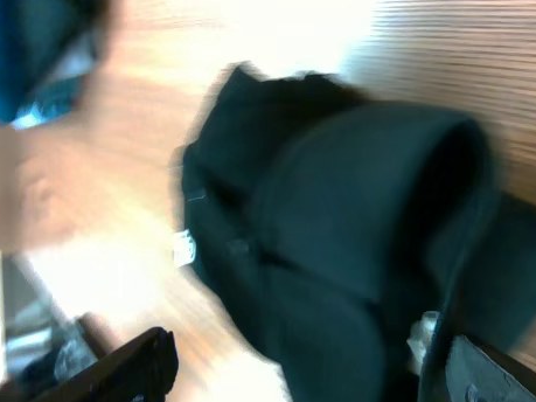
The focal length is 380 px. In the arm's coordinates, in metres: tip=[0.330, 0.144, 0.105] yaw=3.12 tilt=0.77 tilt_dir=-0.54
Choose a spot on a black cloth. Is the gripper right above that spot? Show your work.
Black cloth: at (359, 228)
Where the gripper would land: (427, 286)
Error right in the image ≈ -0.016 m
Error up in the image ≈ 0.024 m
Image right, in the arm's axes = (cos(yaw), sin(yaw)) = (cos(3.12), sin(3.12)) = (-1.000, 0.022)
Image up, in the arm's axes = (-sin(yaw), cos(yaw)) = (-0.022, -1.000)
Move = error right × image right + error up × image up = -0.016 × (-1.000, 0.022) + 0.024 × (-0.022, -1.000) = (0.015, -0.024) m
Target = tip + move = (0.330, 0.144) + (0.015, -0.024) = (0.345, 0.120) m
Length of the move = √(0.015² + (-0.024)²) = 0.028 m
Lined up (within 0.02 m)? 0.028 ≥ 0.02, so no
